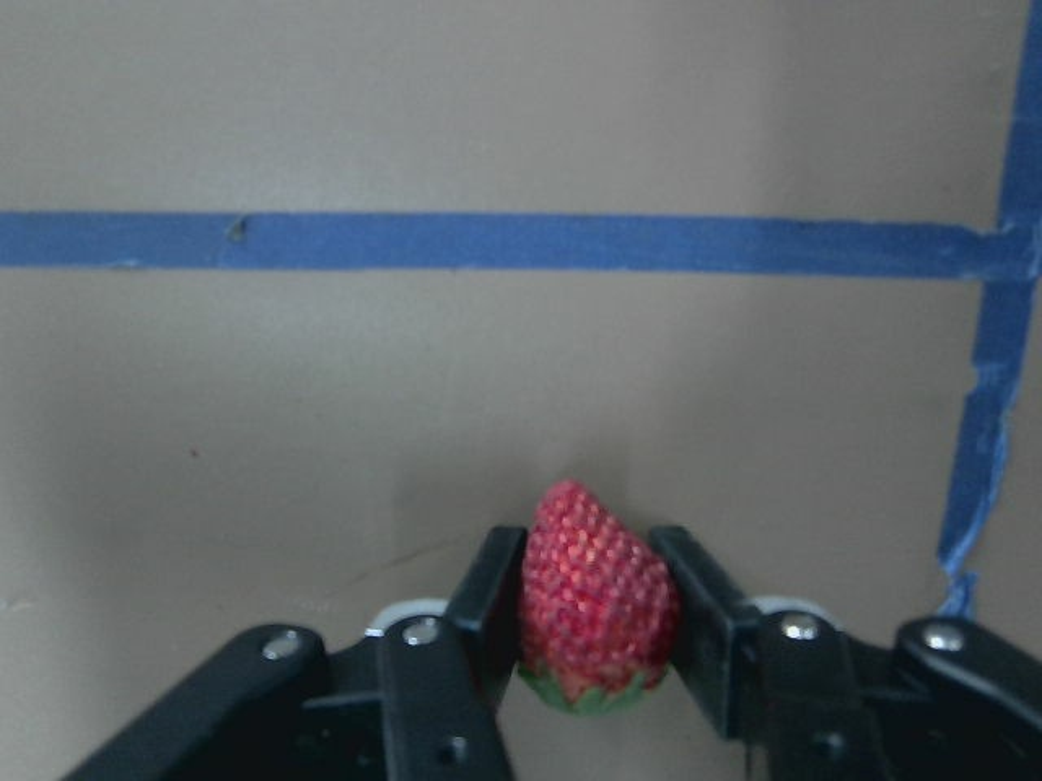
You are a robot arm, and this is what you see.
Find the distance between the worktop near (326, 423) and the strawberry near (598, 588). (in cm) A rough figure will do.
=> The 3D distance between the worktop near (326, 423) and the strawberry near (598, 588) comes to 6 centimeters.
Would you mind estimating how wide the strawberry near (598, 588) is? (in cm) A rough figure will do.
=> In reality, the strawberry near (598, 588) is 3 centimeters wide.
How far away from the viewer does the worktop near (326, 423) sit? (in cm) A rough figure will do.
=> From the viewpoint of this photo, the worktop near (326, 423) is 14 centimeters away.
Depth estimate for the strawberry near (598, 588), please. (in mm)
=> The distance between the lens and the strawberry near (598, 588) is 128 millimeters.
